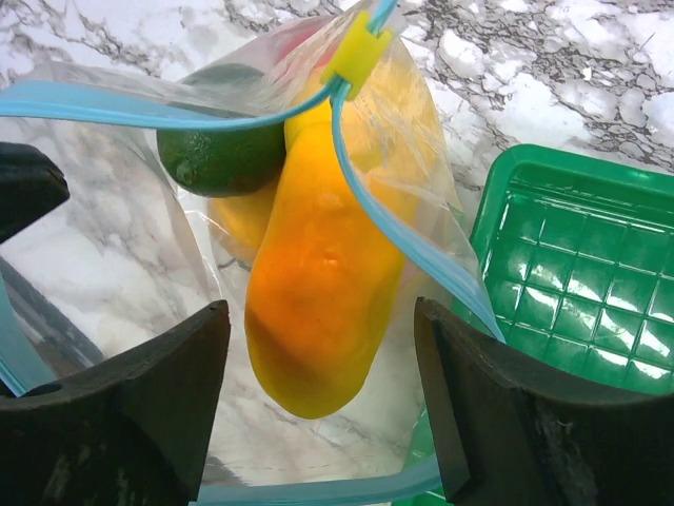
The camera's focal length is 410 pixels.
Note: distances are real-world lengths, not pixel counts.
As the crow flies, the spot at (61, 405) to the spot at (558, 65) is 12.8 inches.
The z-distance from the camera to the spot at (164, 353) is 3.7 inches.
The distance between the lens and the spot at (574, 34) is 10.8 inches.
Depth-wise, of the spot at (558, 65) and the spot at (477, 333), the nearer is the spot at (477, 333).
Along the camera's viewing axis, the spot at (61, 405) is 2.4 inches out.
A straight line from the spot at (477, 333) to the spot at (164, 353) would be 3.0 inches long.
